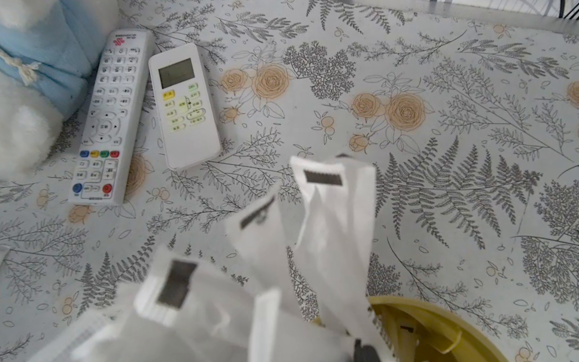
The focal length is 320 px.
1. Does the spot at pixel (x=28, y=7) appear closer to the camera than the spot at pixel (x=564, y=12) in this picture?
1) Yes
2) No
1
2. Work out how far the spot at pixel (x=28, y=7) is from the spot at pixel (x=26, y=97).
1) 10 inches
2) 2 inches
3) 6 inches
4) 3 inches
4
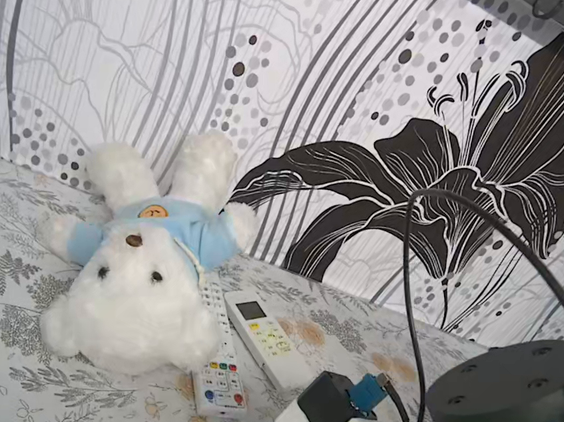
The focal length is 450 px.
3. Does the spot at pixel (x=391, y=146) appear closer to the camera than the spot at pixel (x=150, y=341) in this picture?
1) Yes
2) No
2
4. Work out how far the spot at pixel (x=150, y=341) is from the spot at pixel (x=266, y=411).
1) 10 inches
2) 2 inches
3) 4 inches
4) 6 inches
4
